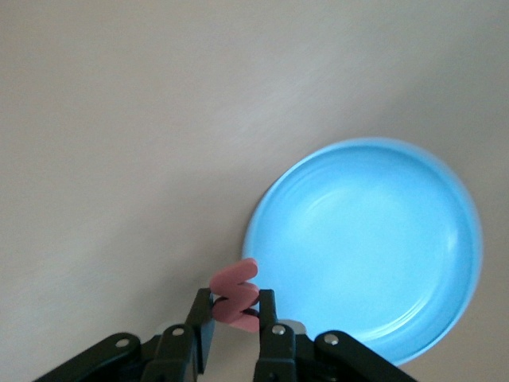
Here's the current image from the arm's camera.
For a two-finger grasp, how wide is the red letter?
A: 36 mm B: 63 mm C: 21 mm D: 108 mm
C
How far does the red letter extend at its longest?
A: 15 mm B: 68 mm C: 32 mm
C
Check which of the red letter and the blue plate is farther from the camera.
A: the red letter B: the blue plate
B
